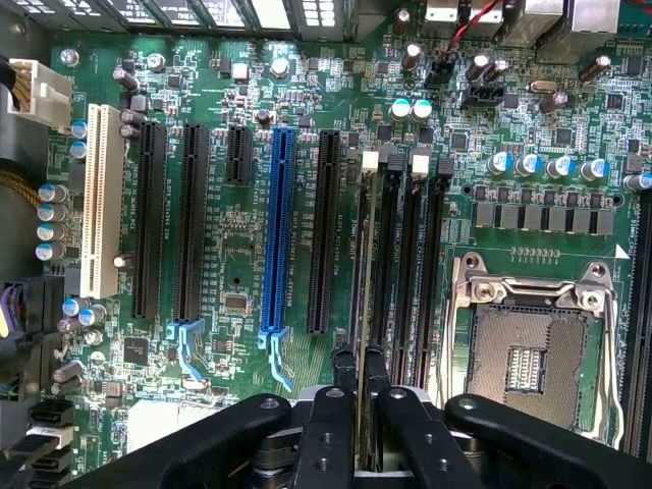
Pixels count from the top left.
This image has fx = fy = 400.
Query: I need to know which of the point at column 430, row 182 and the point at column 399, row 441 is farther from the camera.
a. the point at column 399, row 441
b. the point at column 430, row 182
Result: b
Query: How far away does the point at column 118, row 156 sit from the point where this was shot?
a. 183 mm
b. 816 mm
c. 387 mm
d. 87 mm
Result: a
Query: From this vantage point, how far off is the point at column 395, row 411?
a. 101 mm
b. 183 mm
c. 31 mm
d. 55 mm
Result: a
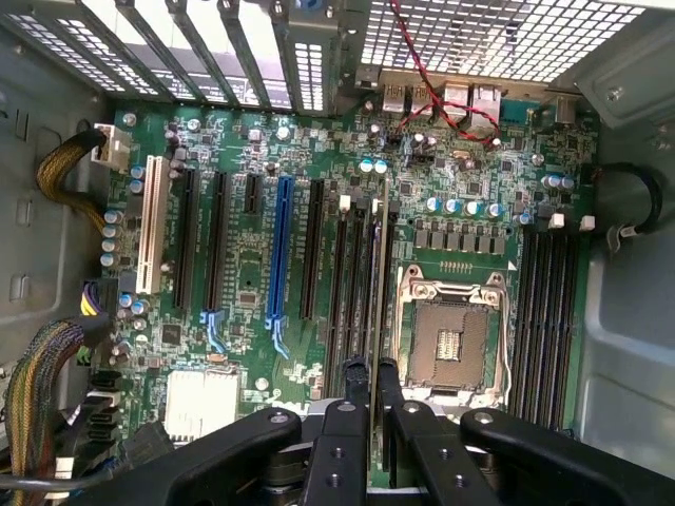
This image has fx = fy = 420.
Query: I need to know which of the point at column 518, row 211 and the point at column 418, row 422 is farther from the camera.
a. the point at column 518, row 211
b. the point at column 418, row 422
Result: a
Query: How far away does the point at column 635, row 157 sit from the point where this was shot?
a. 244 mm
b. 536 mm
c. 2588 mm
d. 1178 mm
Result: a
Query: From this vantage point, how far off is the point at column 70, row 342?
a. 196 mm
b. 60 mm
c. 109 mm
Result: a
